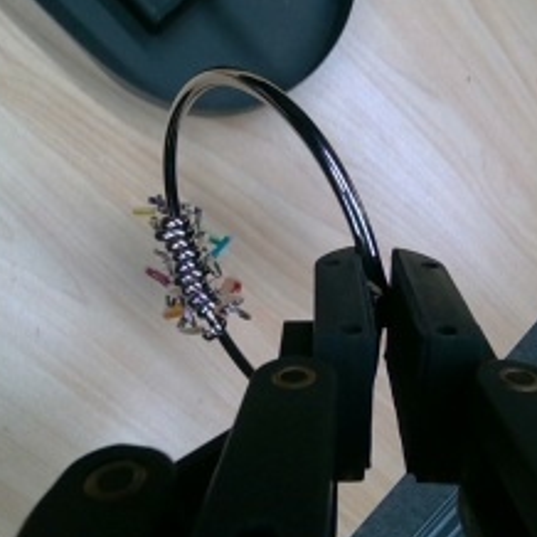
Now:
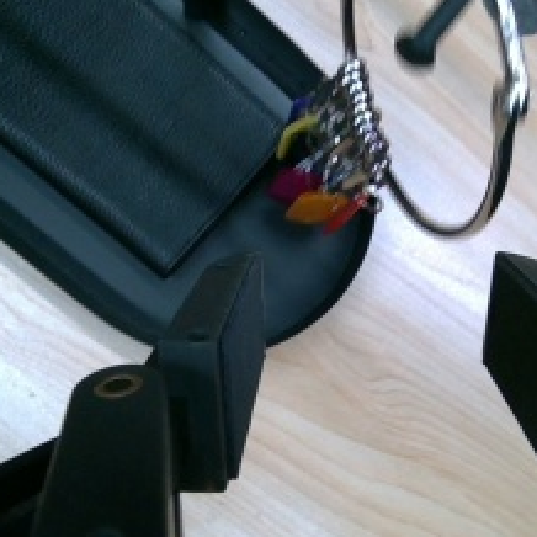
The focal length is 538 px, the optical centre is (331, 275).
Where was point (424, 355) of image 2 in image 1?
[381, 150]
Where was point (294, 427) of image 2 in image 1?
[260, 197]
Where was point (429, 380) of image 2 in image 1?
[383, 173]
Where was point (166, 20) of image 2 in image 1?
out of view
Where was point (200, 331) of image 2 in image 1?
on the gripper
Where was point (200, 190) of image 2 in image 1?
out of view
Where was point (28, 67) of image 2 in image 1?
out of view
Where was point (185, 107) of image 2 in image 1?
out of view
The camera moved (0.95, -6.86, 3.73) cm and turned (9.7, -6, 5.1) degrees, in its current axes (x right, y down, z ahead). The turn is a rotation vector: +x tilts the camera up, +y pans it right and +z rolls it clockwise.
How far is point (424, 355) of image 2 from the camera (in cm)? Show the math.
Match in image 1: (381, 150)
Lens distortion: small
Without the rotation = (381, 150) rotated by (-9.7, 6, -5.1) degrees = (429, 236)
Disparity in y = 236 - 355 = -119 px
Pixels from centre = 236 - 275 = -39 px
Depth = (focal length * move down - pixels from centre * move ahead) / disparity = (538 * (-6.86) - (-39) * 3.73) / (-119) = (-3690.68 - (-145.47)) / (-119) = -3545.21 / (-119) = 29.8 cm
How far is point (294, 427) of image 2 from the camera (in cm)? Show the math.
Match in image 1: (260, 197)
Lens distortion: small
Without the rotation = (260, 197) rotated by (-9.7, 6, -5.1) degrees = (315, 293)
Disparity in y = 293 - 427 = -134 px
Pixels from centre = 293 - 275 = 18 px
Depth = (focal length * move down - pixels from centre * move ahead) / disparity = (538 * (-6.86) - 18 * 3.73) / (-134) = (-3690.68 - 67.14) / (-134) = -3757.82 / (-134) = 28.0 cm
